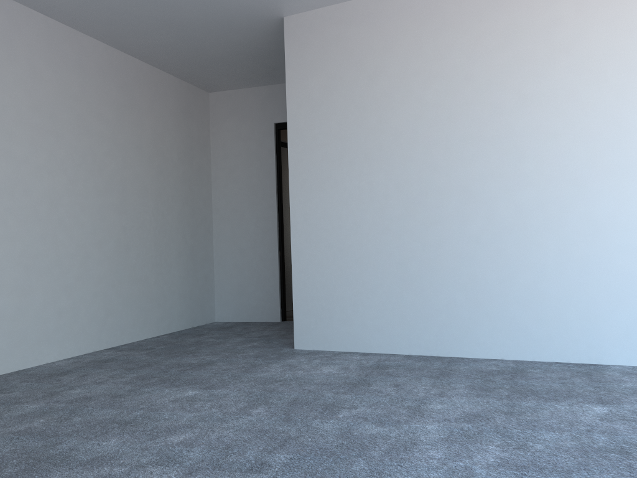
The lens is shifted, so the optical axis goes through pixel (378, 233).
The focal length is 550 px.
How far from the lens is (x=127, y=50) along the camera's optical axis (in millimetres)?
4698

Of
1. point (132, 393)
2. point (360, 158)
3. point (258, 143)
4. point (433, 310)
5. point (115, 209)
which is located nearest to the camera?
point (132, 393)

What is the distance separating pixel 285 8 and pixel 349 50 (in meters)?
0.58

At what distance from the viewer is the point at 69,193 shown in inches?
162

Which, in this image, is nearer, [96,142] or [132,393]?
[132,393]

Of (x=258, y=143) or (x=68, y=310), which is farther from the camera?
(x=258, y=143)

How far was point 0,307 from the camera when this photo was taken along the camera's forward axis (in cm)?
353

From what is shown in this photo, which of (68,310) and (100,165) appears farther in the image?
(100,165)

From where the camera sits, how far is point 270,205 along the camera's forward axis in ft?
19.0

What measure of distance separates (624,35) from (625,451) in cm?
237

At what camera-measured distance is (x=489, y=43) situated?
3492 mm

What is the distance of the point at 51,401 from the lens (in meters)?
2.81

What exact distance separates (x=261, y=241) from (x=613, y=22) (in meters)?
3.92

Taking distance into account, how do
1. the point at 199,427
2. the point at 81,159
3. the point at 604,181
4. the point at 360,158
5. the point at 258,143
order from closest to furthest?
the point at 199,427 → the point at 604,181 → the point at 360,158 → the point at 81,159 → the point at 258,143

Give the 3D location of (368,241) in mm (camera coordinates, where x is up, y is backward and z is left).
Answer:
(-53, -3829, 71)

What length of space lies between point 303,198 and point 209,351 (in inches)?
52.8

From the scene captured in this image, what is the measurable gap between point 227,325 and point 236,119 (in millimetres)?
2191

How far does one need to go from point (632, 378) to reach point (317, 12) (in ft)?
10.5

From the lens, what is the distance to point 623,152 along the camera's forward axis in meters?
3.16

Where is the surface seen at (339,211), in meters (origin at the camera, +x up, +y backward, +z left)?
(0.16, -3.93, 0.28)

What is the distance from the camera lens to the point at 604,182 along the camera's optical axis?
320 centimetres

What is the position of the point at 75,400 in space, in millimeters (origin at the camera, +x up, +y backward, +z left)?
(-856, -2806, 1555)

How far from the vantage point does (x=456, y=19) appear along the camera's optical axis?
358 cm
